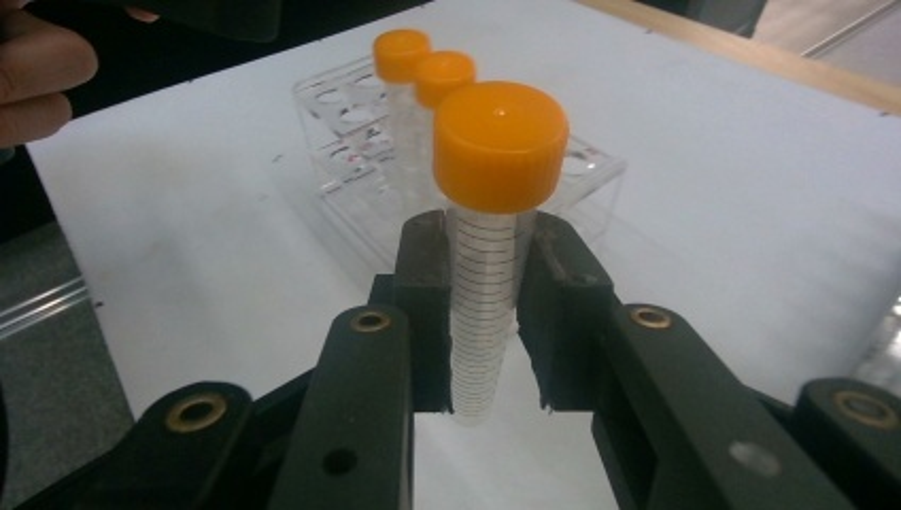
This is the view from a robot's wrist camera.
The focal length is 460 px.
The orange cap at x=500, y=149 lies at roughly 0.059 m from the camera.
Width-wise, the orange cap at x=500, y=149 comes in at 0.018 m.
